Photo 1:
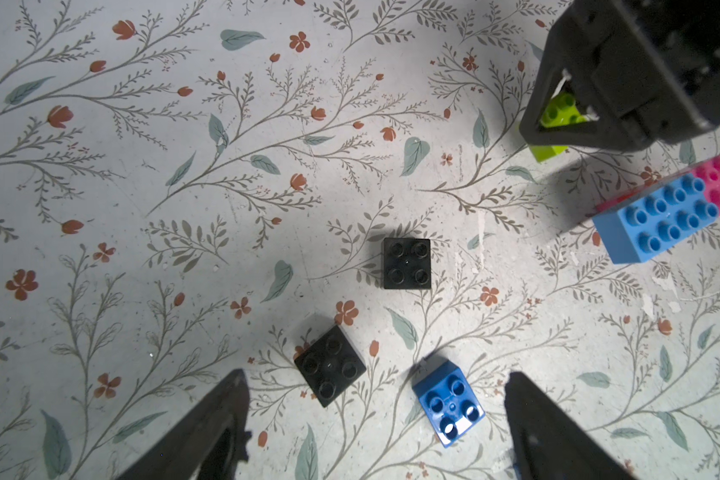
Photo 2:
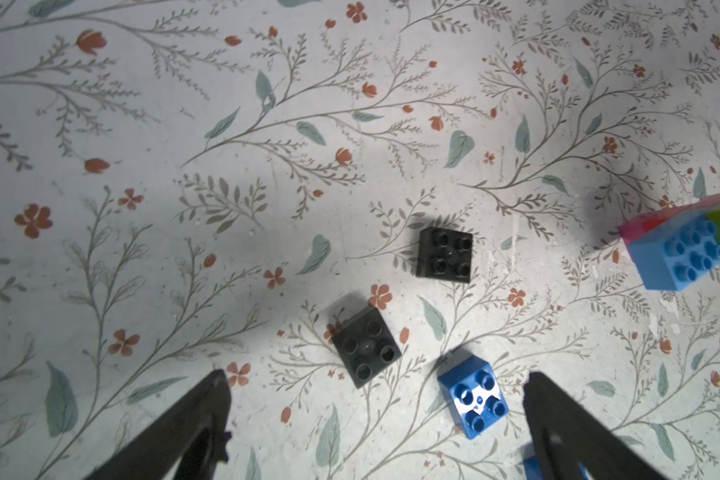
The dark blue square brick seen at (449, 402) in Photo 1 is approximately 3.2 centimeters in width.
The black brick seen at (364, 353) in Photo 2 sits 16.6 centimeters from the camera.
